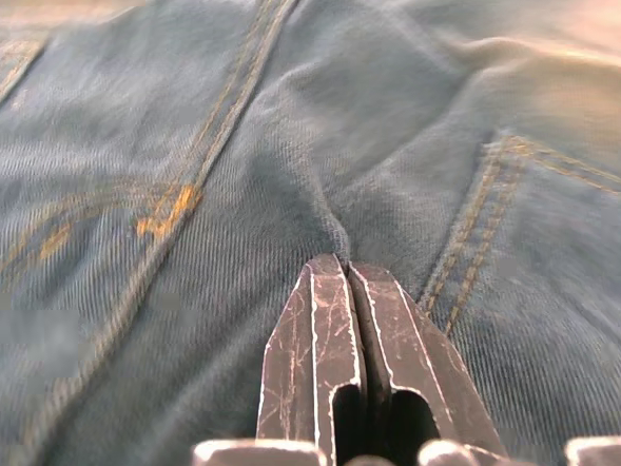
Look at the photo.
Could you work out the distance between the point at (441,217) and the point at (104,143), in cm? 10.2 centimeters
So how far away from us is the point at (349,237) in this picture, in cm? 10.8 centimeters
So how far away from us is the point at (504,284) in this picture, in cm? 10.3 centimeters
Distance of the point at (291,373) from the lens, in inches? 2.4 inches
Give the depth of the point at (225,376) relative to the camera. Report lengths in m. 0.090 meters
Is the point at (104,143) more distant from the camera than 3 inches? yes
